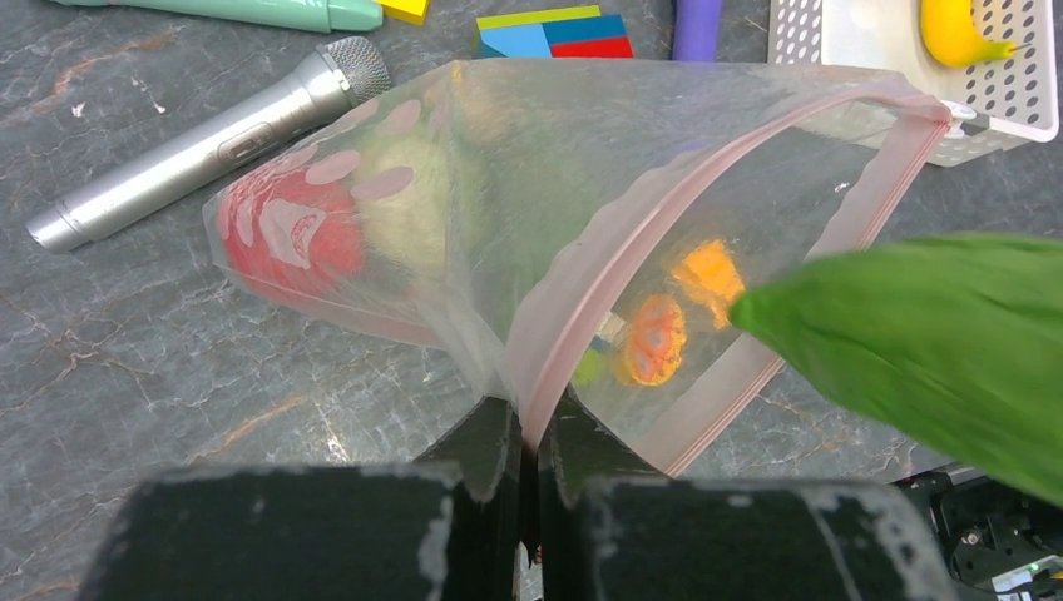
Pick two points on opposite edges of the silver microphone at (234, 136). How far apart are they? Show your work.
Physical span ≈ 23.0 cm
Edge pixels: (43, 246), (378, 54)
Span in pixels = √((378 − 43)² + (246 − 54)²) = 386 px
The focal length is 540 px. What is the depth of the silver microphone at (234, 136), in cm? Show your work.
Distance from the camera = focal length × physical span ÷ span in pixels = 540 × 23.0 ÷ 386 = 32.2 cm
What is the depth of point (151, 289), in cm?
34.3
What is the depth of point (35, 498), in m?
0.313
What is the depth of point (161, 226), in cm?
35.0
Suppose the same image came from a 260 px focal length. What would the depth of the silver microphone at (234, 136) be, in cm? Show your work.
Distance from the camera = focal length × physical span ÷ span in pixels = 260 × 23.0 ÷ 386 = 15.5 cm
